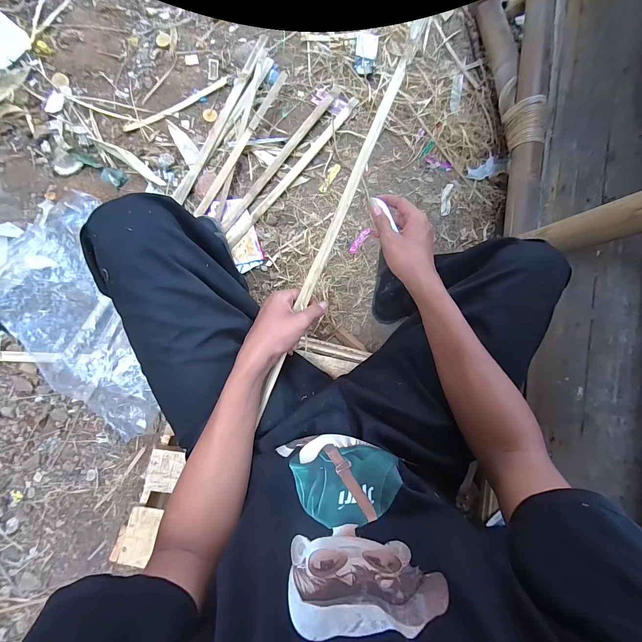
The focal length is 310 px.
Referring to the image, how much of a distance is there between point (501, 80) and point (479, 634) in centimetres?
101.8

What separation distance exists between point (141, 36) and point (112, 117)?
22.8 cm

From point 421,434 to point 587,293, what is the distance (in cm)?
52.8

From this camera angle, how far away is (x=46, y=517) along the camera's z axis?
2.512 feet

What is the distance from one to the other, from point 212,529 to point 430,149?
1009 mm

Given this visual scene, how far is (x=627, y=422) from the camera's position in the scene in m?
0.64

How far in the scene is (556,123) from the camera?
643 millimetres

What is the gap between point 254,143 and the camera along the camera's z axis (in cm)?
83.2

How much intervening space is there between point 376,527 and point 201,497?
0.18 m

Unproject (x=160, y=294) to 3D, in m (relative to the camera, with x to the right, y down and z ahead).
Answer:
(-0.174, -0.029, 0.333)

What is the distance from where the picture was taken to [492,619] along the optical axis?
19.6cm

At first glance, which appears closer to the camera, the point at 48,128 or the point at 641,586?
the point at 641,586

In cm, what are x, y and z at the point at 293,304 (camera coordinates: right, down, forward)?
(-3.8, -2.3, 42.1)

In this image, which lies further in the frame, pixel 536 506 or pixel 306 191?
pixel 306 191

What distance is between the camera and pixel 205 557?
0.30 m

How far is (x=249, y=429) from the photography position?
1.186 feet

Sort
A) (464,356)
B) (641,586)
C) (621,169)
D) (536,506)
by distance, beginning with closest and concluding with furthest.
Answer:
1. (641,586)
2. (536,506)
3. (464,356)
4. (621,169)

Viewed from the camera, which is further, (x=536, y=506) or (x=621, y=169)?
(x=621, y=169)

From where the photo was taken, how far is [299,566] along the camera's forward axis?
0.25 meters

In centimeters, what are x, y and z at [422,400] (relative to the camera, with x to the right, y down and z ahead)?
(13.4, 10.4, 40.5)

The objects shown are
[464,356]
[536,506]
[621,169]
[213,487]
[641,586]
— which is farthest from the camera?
[621,169]

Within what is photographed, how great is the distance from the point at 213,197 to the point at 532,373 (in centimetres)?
83.5

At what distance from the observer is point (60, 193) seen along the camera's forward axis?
76.7 centimetres
